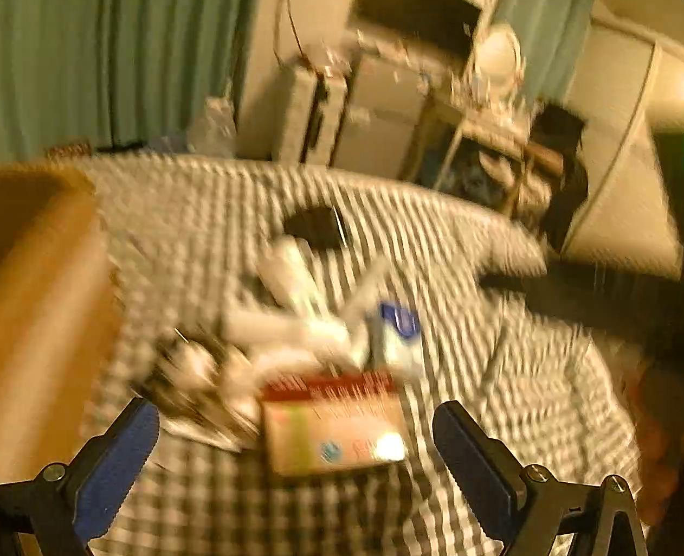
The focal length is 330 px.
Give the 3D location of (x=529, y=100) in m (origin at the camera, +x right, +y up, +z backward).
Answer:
(1.351, 1.252, -1.837)

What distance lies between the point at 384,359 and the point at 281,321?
90mm

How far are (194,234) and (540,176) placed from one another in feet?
5.215

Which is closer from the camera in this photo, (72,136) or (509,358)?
(509,358)

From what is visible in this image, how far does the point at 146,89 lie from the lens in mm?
1499

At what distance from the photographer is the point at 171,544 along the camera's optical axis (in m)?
0.138

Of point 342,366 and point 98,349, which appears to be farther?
point 342,366

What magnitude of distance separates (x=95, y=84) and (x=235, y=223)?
1919 mm

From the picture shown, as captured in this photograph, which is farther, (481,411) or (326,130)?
(326,130)

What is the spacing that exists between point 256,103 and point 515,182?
144.5 cm

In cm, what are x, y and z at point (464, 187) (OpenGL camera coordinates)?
(62.9, 46.1, -157.5)

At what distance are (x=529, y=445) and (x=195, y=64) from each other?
6.904ft

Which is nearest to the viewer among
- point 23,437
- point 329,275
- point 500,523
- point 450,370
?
point 500,523

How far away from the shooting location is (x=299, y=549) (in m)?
0.163

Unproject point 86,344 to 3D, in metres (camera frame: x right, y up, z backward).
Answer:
(-0.157, -0.039, -0.160)

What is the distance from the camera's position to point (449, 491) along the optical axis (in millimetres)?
218

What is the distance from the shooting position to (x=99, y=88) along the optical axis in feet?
4.381

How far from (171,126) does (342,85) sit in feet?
3.571

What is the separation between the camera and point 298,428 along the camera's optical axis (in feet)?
0.660

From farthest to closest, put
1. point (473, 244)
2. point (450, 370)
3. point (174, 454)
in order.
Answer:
point (473, 244) → point (450, 370) → point (174, 454)

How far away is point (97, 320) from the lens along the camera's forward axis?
0.176m

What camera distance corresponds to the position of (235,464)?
194 mm

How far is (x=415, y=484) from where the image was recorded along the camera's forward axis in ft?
0.712
